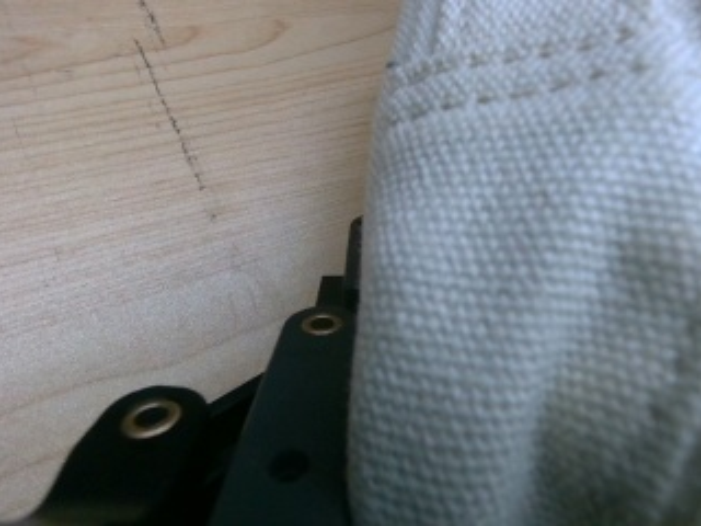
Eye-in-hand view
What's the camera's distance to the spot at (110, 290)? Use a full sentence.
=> In camera coordinates, the spot at (110, 290) has a depth of 12.7 centimeters.
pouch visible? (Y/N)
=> Y
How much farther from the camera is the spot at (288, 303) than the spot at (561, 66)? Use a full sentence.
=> The distance from the camera to the spot at (288, 303) minus the distance to the spot at (561, 66) comes out to 7.6 centimeters.
